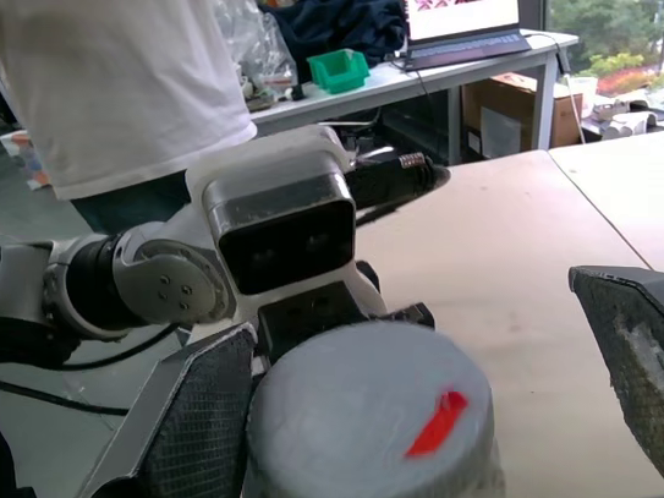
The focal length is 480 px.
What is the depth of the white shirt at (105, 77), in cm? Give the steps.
Actual size ≈ 37.8 cm
Endpoints: (16, 109), (221, 37)
Apparent size = sqrt((221 - 16)^2 + (109 - 37)^2) = 217 px
Distance from the camera = focal length * actual size / apparent size = 480 * 37.8 / 217 = 83.6 cm
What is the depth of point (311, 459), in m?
0.080
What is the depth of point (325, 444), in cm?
8.2
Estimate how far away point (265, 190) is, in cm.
13.8
